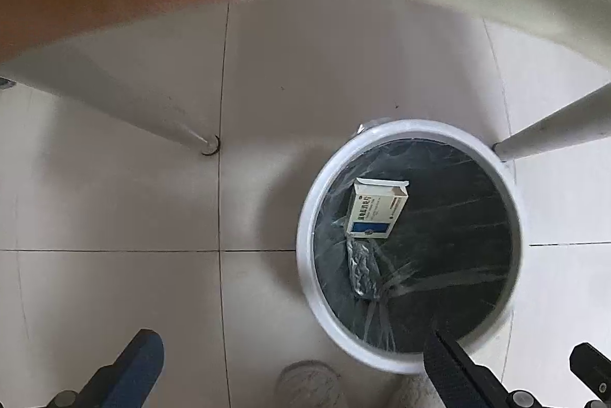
(1) More than 0.2 meters wide: is that true of the long white printed box? (Y/N)
Solution: N
